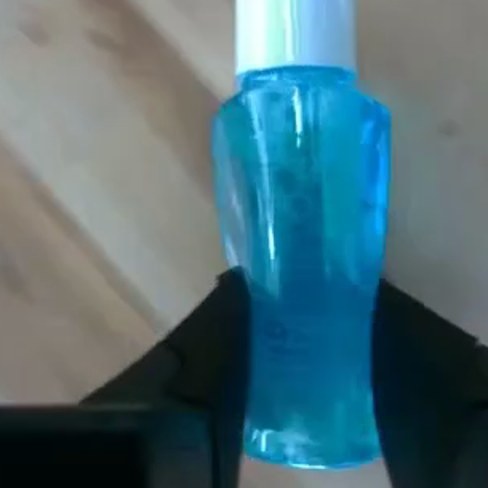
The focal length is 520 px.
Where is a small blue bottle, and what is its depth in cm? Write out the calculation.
Location: (303, 247)
Opposite edges: (218, 210), (388, 210)
Size in pixels = 388 - 218 = 170 px
Actual size ≈ 3.2 cm
Depth = focal length * actual size / size in pixels = 520 * 3.2 / 170 = 9.8 cm
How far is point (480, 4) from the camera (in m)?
0.099
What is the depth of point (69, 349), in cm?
10.9
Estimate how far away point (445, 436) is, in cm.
6.7
